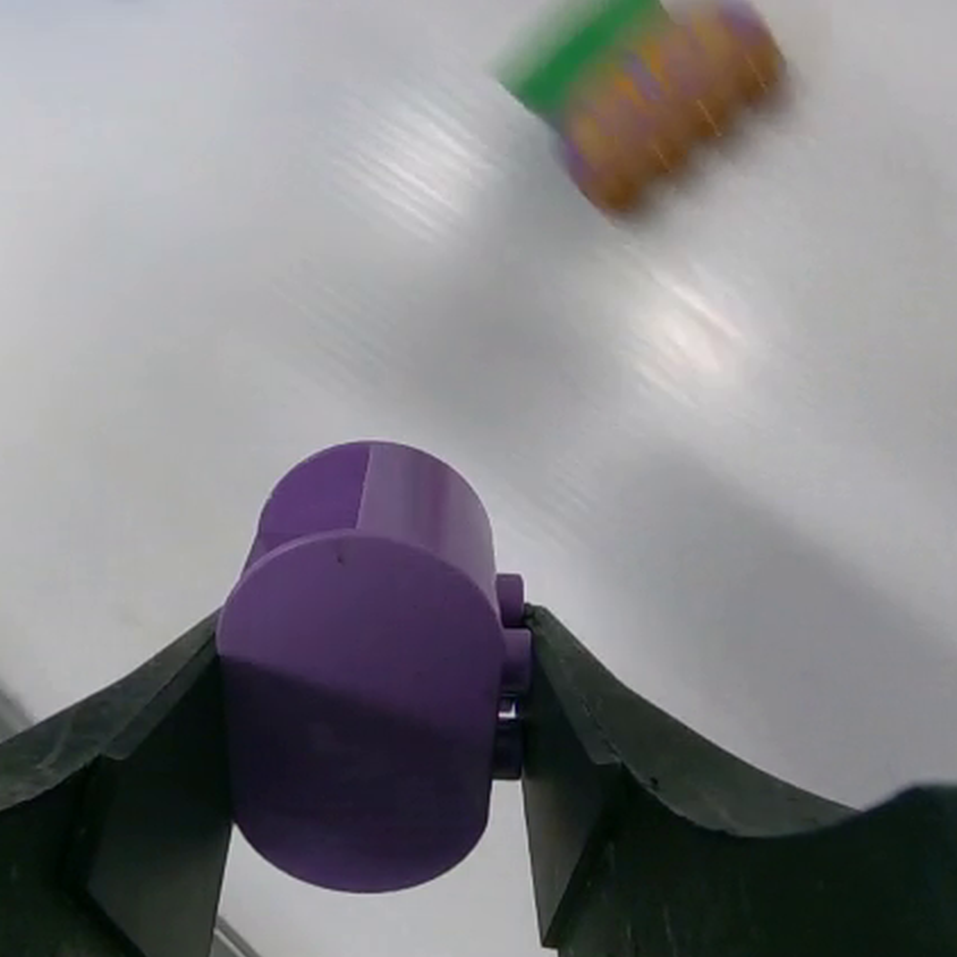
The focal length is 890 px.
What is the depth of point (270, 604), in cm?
11.6
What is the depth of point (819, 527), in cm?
27.9
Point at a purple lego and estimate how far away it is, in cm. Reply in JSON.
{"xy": [375, 642], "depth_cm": 11.7}
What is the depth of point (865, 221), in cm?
26.4
